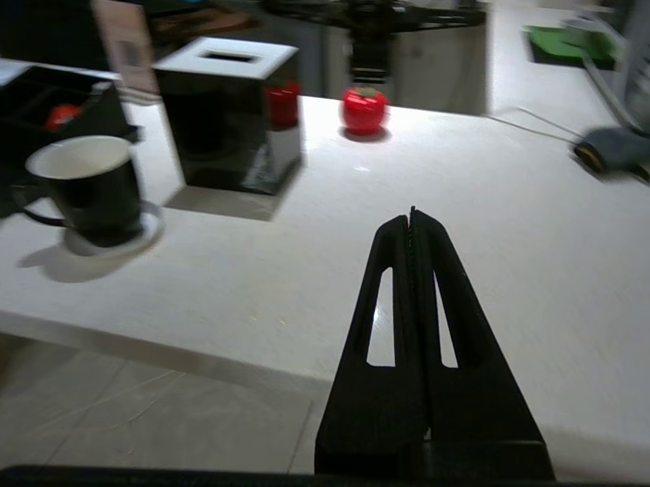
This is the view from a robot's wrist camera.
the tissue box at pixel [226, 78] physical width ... 0.16 m.
